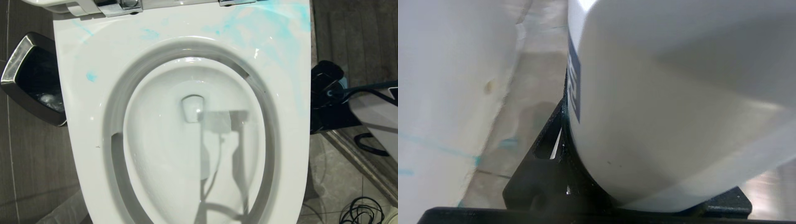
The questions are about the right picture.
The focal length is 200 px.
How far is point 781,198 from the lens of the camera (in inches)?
7.94

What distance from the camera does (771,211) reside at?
205mm

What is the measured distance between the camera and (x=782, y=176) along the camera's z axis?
0.211 m

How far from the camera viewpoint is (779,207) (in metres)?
0.200

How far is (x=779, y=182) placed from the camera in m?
0.209
